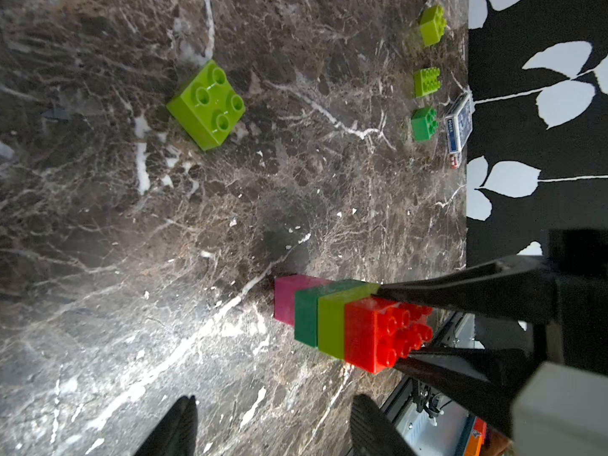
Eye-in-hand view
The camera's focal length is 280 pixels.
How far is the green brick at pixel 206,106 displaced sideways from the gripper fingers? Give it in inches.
left: 1.3in

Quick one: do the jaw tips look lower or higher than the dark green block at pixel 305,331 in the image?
lower

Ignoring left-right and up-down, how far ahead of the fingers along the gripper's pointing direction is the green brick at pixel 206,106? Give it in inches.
around 4.1in

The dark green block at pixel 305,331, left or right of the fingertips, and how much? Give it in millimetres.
right: 24mm

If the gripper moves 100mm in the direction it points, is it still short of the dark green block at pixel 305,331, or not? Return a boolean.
false

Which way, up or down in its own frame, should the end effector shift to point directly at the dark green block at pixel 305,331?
down

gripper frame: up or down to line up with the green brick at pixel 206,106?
up

